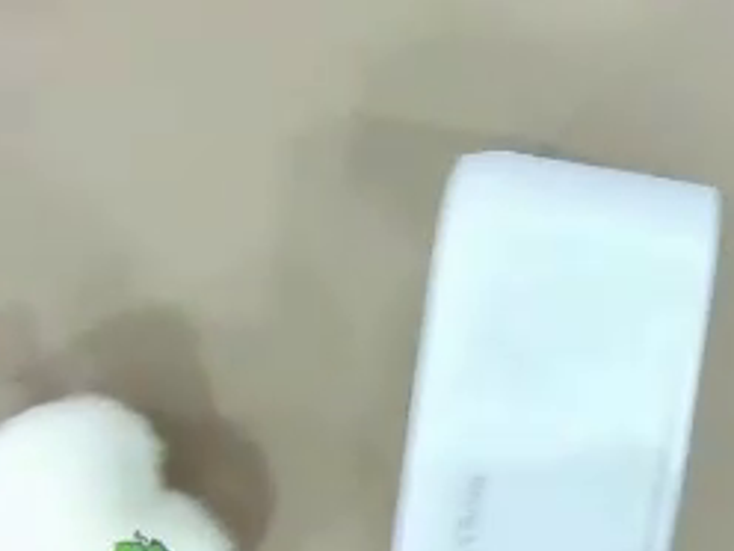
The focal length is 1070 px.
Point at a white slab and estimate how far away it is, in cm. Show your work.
Position in the image: (540, 496)
Edges: (400, 489), (672, 530)
Size in pixels = sqrt((672 - 400)^2 + (530 - 489)^2) = 275 px
Physical size: about 4.8 cm
Distance from the camera = focal length * physical size / size in pixels = 1070 * 4.8 / 275 = 18.7 cm
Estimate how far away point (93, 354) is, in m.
0.262
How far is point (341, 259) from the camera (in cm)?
25.1
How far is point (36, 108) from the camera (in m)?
0.264
